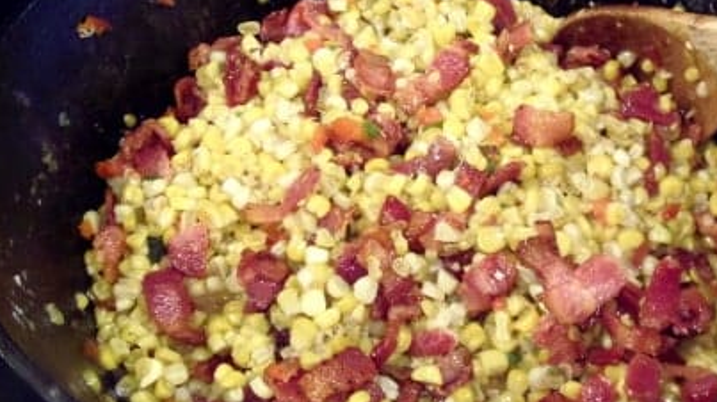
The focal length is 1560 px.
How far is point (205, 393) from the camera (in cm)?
49.3
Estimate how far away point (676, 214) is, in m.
0.53
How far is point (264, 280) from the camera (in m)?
0.51
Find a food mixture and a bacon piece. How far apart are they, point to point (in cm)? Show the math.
Food mixture: pixel (422, 246), depth ~ 51.0 cm
Bacon piece: pixel (571, 280), depth ~ 49.6 cm
Difference across the image ~ 4.9 cm
Depth difference = 51.0 - 49.6 = 1.4 cm
Straight-line distance = sqrt(difference across the image**2 + depth difference**2) = sqrt(4.9**2 + 1.4**2) = 5.1 cm
